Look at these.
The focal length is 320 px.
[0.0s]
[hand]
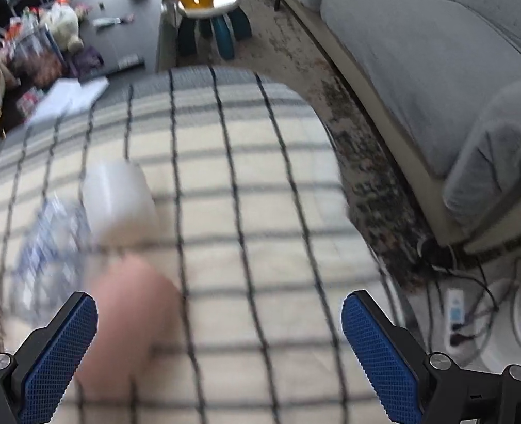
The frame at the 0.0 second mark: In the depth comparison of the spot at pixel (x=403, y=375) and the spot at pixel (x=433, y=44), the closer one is the spot at pixel (x=403, y=375).
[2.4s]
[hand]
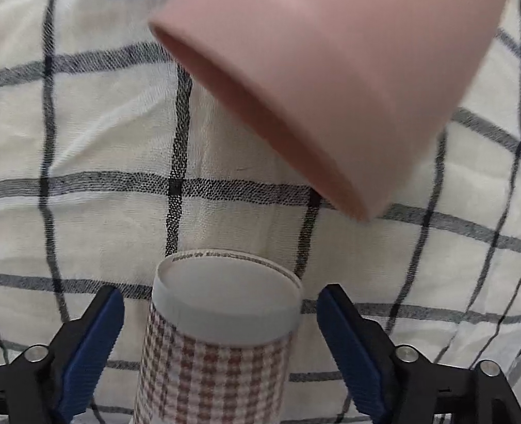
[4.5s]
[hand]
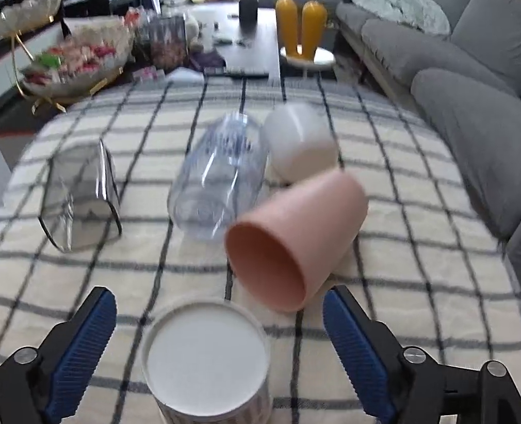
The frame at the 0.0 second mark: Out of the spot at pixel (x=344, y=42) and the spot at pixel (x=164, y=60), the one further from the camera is the spot at pixel (x=344, y=42).
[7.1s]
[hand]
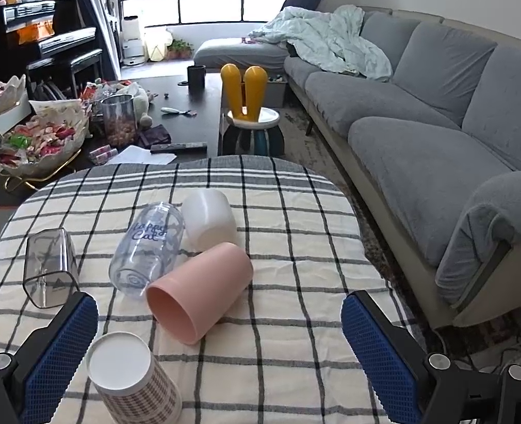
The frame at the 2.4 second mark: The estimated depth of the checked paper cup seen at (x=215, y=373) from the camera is 10 centimeters.
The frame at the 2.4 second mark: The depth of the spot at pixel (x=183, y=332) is 10 centimeters.
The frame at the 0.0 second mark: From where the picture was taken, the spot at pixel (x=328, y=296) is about 27 centimeters away.
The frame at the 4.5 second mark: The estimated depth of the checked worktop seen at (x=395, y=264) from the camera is 27 centimeters.
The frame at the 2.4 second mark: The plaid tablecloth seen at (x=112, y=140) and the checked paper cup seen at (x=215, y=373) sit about 9 centimeters from each other.
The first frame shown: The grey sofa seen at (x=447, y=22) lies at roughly 69 centimeters from the camera.
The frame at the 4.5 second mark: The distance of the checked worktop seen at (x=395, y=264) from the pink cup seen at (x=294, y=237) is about 13 centimeters.
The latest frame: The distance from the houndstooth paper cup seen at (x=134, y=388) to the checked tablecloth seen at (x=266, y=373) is 15 centimeters.
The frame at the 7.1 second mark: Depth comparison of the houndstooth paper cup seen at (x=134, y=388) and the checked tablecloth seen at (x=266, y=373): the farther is the checked tablecloth.
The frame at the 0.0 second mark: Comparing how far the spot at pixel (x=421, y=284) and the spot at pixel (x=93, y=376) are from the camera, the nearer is the spot at pixel (x=93, y=376).
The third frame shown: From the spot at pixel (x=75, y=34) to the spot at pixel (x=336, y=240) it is 89 centimeters.
